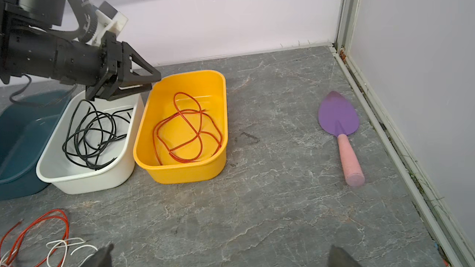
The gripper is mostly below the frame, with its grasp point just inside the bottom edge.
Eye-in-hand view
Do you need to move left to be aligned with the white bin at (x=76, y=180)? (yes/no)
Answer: yes
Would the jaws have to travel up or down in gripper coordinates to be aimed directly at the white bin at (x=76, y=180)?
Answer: Go down.
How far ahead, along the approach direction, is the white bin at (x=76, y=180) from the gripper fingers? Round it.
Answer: Around 27 centimetres forward.
